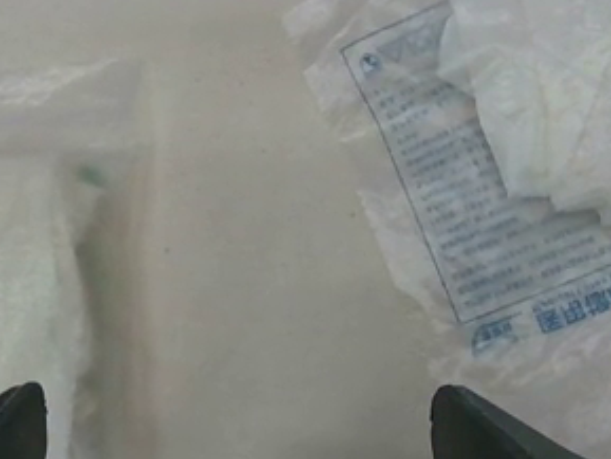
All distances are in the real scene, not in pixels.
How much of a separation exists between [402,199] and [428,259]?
1.6 cm

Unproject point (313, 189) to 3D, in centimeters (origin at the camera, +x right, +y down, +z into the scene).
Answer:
(0.2, -1.0, 21.8)

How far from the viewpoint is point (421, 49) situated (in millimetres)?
219

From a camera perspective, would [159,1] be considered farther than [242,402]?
Yes

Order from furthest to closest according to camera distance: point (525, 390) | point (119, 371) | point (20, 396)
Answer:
point (119, 371) → point (525, 390) → point (20, 396)

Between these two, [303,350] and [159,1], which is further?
[159,1]

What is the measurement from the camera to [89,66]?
23.8 centimetres

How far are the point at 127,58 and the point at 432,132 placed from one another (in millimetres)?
87

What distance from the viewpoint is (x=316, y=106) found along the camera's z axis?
22.2 cm

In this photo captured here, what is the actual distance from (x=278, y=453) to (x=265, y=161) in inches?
2.99

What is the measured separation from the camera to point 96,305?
0.223 meters

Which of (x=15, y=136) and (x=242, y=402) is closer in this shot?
(x=242, y=402)

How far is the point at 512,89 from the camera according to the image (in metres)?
0.204

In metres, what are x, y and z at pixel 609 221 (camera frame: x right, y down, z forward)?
(0.071, -0.002, 0.202)

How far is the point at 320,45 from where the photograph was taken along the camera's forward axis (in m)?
0.225

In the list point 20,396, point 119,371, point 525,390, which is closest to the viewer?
point 20,396

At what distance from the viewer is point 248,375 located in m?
0.213

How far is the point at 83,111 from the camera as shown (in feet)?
0.772

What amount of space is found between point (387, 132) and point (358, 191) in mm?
17

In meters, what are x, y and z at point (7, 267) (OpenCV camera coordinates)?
(-0.078, 0.010, 0.211)

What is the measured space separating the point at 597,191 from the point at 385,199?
0.050 m

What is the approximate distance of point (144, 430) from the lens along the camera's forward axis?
21.6cm

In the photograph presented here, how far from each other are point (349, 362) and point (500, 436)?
95mm
